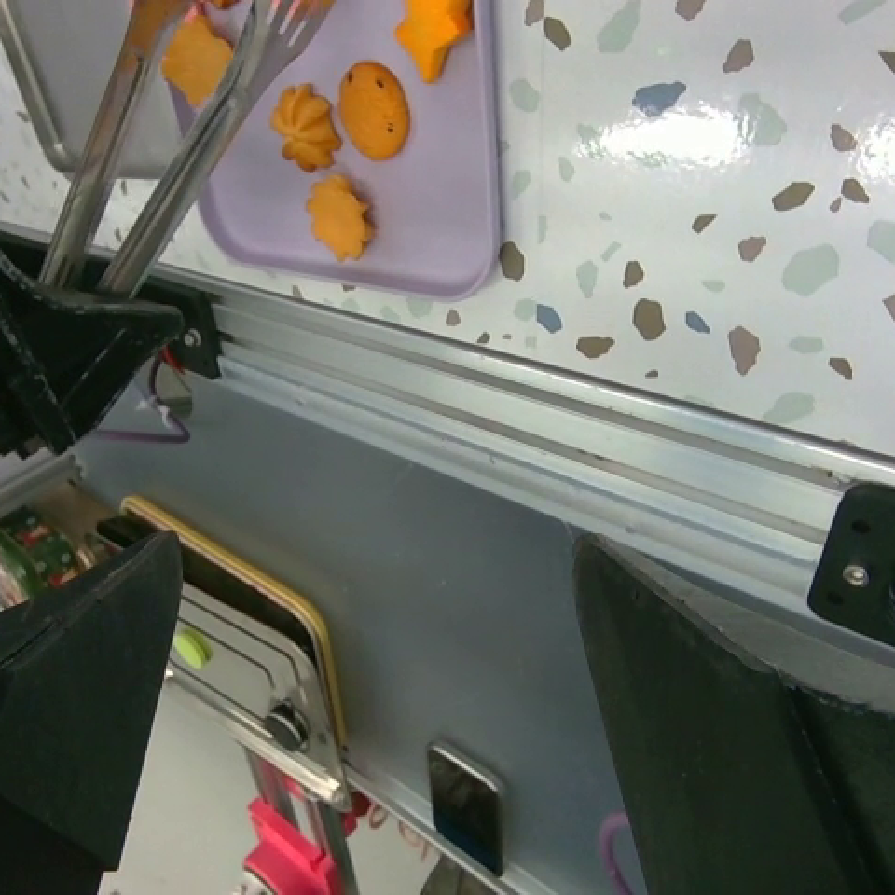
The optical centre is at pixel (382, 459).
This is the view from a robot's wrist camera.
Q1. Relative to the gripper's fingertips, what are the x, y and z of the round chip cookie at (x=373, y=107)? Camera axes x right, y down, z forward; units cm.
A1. -0.2, -18.3, 19.3

